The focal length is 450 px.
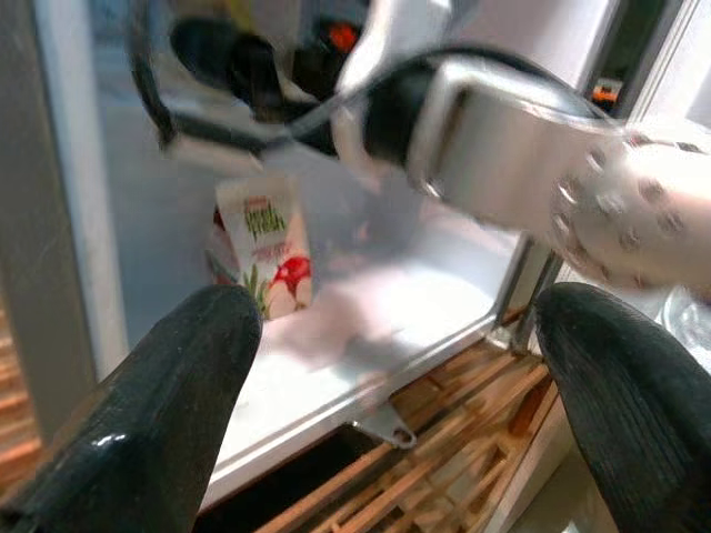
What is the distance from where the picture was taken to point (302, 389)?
1.064 ft

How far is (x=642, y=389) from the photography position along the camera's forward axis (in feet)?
0.22

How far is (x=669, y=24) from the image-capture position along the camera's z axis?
1.012ft

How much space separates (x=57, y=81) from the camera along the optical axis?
0.13m

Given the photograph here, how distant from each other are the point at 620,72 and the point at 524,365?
0.28 meters

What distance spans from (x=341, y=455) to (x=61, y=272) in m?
0.24

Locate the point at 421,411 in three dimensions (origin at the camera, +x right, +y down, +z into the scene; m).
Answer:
(0.054, 0.119, 0.379)

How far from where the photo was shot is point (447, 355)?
1.407 feet

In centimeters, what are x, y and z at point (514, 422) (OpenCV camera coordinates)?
(21.7, 21.0, 62.0)

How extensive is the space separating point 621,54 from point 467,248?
0.703ft

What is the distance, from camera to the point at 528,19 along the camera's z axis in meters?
0.37

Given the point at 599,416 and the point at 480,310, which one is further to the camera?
the point at 480,310

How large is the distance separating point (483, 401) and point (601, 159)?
1.026ft

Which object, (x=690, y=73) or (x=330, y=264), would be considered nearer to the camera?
(x=690, y=73)

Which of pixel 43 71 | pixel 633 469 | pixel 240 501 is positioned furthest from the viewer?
pixel 240 501

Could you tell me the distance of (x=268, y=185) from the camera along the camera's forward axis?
0.36 metres

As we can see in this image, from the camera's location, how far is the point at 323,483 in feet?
1.01

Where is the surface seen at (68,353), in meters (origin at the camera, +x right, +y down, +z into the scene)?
(-0.111, 0.032, 0.172)

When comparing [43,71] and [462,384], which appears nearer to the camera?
[43,71]

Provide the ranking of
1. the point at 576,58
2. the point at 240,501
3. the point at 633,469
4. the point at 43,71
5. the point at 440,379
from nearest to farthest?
the point at 633,469 < the point at 43,71 < the point at 240,501 < the point at 576,58 < the point at 440,379

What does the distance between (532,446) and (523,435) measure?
0.03 meters

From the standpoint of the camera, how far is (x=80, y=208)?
0.485ft
